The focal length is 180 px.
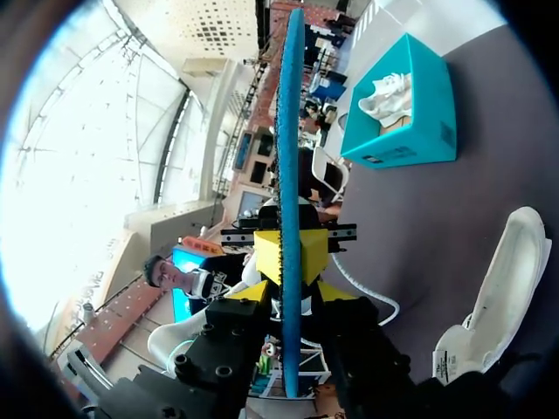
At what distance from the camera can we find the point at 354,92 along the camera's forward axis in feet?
1.79

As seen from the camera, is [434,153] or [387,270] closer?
[434,153]

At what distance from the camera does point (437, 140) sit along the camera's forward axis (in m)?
0.24

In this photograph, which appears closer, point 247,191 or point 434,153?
point 434,153

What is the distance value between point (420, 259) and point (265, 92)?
7.63m

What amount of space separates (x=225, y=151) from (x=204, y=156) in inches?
37.19

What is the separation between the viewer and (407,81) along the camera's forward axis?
305mm

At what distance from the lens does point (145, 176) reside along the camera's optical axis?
536.2 centimetres

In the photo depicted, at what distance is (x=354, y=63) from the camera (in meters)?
3.18

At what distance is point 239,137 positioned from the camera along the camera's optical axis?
6966 mm

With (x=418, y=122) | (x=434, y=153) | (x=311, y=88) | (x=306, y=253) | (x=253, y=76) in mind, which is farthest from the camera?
(x=253, y=76)

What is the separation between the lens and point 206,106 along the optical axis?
6039mm

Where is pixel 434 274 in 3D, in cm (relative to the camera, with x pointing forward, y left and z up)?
(26.3, -27.4, -11.6)

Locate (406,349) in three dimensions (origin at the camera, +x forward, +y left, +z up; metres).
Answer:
(0.248, -0.237, -0.281)

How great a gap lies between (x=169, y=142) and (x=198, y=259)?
23.920 feet

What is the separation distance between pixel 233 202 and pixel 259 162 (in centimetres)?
200.9

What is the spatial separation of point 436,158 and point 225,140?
820.2cm

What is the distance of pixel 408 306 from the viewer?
0.989ft

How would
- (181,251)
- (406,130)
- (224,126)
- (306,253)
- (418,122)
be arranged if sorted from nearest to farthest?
1. (306,253)
2. (418,122)
3. (406,130)
4. (181,251)
5. (224,126)

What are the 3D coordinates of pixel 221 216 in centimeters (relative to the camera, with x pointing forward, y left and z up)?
(777.8, 316.9, -10.4)

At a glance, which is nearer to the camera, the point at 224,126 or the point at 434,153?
the point at 434,153

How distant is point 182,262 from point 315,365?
1.83 m

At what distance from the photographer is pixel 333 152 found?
3.82 m
